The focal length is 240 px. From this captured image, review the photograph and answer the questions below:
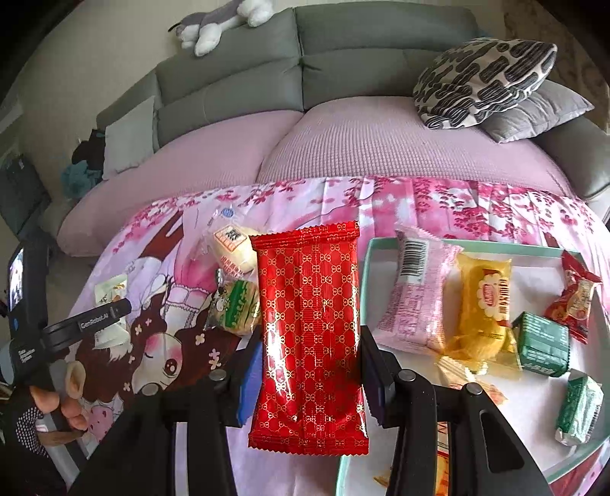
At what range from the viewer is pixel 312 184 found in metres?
0.34

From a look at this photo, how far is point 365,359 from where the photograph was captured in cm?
9.1

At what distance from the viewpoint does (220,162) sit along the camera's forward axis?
50.6cm

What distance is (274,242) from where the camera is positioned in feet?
0.36

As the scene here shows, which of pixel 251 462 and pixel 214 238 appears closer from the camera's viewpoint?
pixel 251 462

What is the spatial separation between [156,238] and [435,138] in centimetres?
53.3

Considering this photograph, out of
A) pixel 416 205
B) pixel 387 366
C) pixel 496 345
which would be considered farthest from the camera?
pixel 416 205

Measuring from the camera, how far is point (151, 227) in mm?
354

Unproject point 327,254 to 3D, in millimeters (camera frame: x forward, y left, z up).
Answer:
(105, -8, 7)

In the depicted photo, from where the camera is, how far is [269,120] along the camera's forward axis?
67.0 cm

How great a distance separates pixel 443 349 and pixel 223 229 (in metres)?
0.23

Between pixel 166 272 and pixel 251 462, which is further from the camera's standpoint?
pixel 166 272

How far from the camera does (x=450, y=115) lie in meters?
0.34

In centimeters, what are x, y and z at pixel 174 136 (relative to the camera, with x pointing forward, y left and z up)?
(85.9, 64.8, 64.0)

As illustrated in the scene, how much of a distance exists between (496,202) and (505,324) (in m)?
0.23

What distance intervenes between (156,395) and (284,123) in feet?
2.63

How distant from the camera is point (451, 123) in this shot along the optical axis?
34.6cm

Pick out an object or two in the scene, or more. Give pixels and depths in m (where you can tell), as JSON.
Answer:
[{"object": "long red packet", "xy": [309, 336], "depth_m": 0.101}, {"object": "clear-wrapped bun", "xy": [233, 248]}, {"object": "green packet", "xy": [236, 305], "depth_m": 0.200}, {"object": "teal-rimmed tray", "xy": [477, 245], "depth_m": 0.182}, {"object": "white packet", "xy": [111, 290], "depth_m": 0.207}, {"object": "pink packet", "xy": [416, 294], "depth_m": 0.156}]
